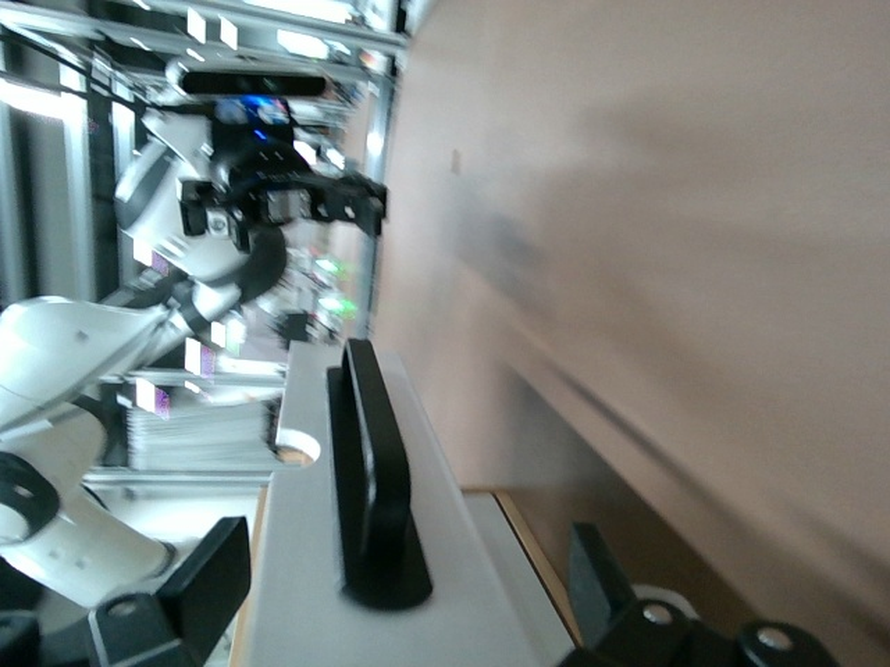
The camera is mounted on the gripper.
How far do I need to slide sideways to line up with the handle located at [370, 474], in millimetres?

Left: 15 mm

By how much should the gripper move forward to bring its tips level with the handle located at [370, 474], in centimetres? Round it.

About 2 cm

